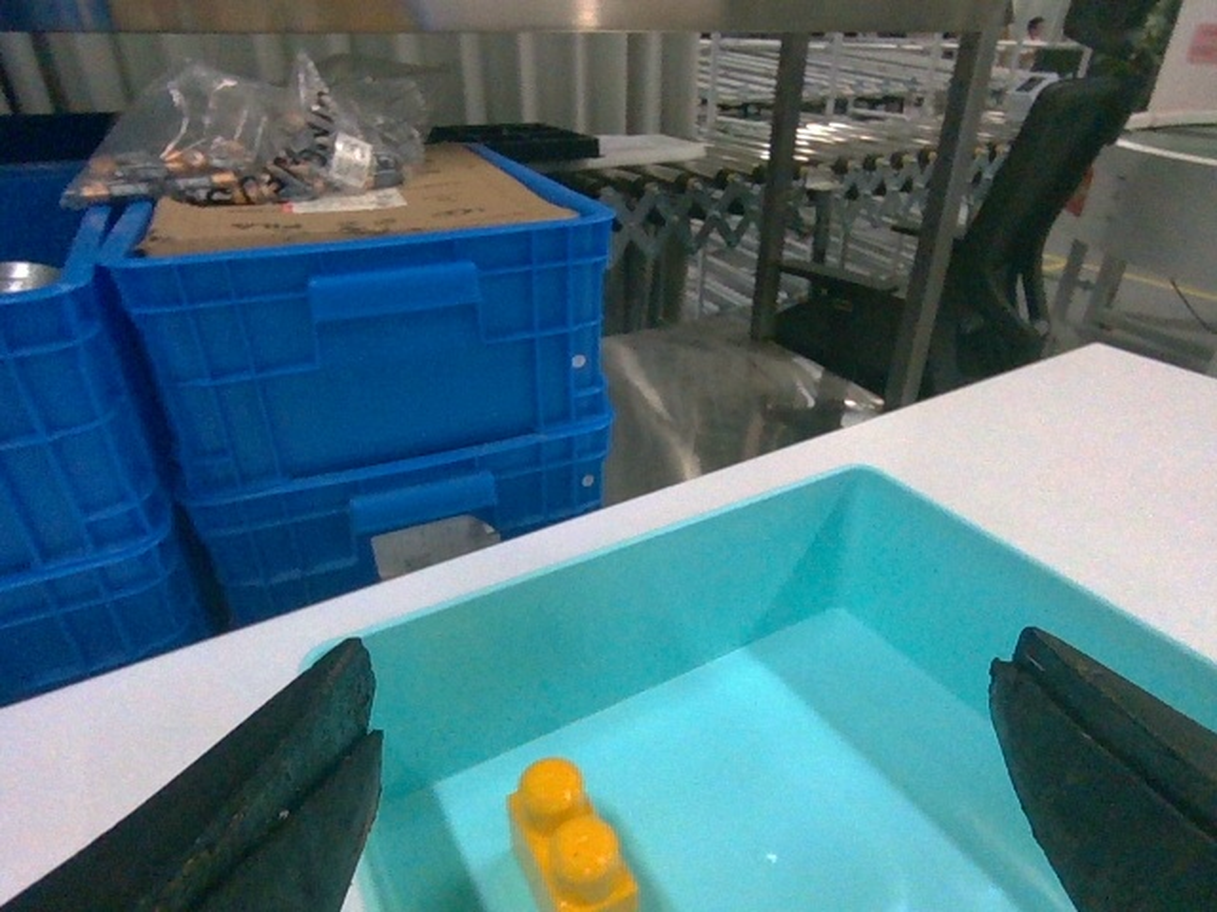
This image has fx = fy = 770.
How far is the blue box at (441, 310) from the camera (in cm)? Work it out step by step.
True span ~ 29.8 cm
Edge pixels: (149, 355), (602, 286)
Apparent span = sqrt((602 - 149)**2 + (355 - 286)**2) = 458 px
Depth = focal length * true span / apparent span = 770 * 29.8 / 458 = 50.1 cm
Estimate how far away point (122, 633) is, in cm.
47.8
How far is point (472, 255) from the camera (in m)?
0.51
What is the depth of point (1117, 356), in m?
0.88
